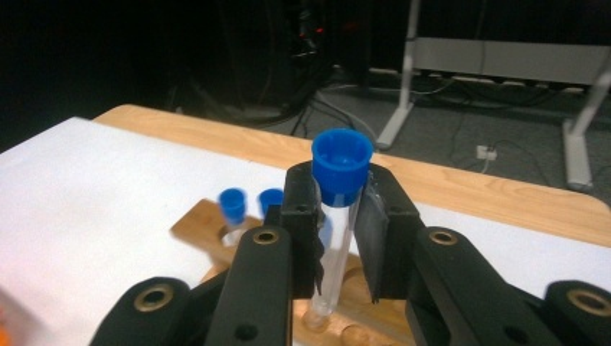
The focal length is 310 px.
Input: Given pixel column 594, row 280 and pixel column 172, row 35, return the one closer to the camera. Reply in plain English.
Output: Measured from the camera, the closer of pixel column 594, row 280 and pixel column 172, row 35 is pixel column 594, row 280.
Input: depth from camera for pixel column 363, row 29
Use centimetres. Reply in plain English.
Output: The distance between the lens and pixel column 363, row 29 is 155cm.
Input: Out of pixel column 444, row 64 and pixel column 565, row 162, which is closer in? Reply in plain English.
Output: Between pixel column 444, row 64 and pixel column 565, row 162, the one that comes first in depth is pixel column 565, row 162.
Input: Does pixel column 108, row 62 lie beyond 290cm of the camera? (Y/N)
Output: N
